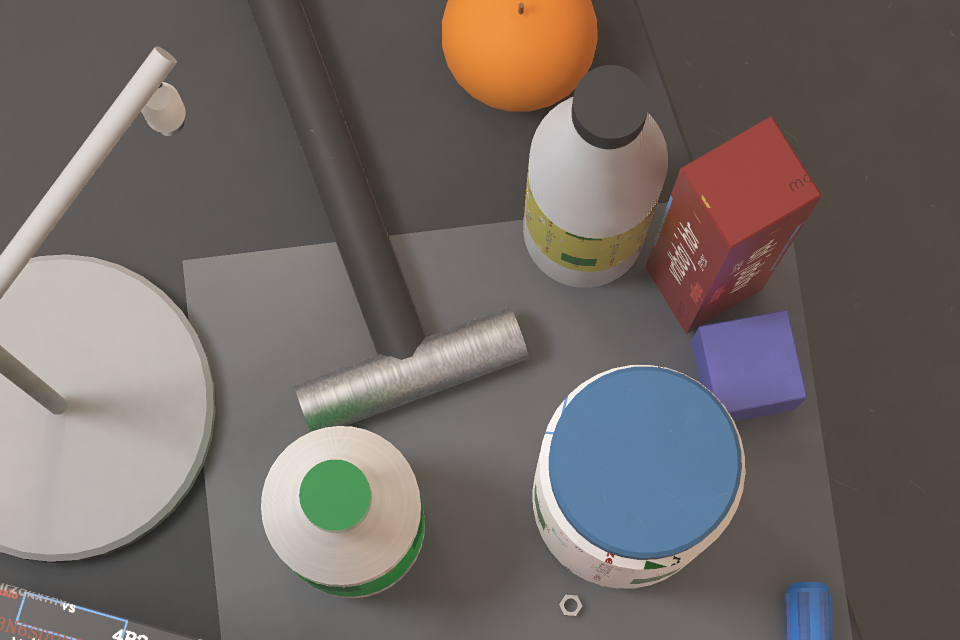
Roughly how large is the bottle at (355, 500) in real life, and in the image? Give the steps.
Real size ~ 6.9 cm
Endpoints: (290, 567), (401, 455)
Size in pixels = sqrt((401 - 290)**2 + (567 - 455)**2) = 158 px
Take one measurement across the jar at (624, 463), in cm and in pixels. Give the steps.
Real size ~ 8.7 cm
Endpoints: (566, 397), (701, 551)
Size in pixels = sqrt((701 - 566)**2 + (551 - 397)**2) = 205 px
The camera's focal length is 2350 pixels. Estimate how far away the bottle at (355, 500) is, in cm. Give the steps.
Depth = focal length * real size / size in pixels = 2350 * 6.9 / 158 = 102.6 cm
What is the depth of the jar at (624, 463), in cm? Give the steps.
Depth = focal length * real size / size in pixels = 2350 * 8.7 / 205 = 99.7 cm
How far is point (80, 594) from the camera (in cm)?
112.1
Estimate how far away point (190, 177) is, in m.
1.157
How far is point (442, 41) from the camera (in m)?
1.127
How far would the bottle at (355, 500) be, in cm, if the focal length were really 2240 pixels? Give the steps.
Depth = focal length * real size / size in pixels = 2240 * 6.9 / 158 = 97.8 cm
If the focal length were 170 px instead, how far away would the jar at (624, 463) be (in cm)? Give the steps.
Depth = focal length * real size / size in pixels = 170 * 8.7 / 205 = 7.2 cm
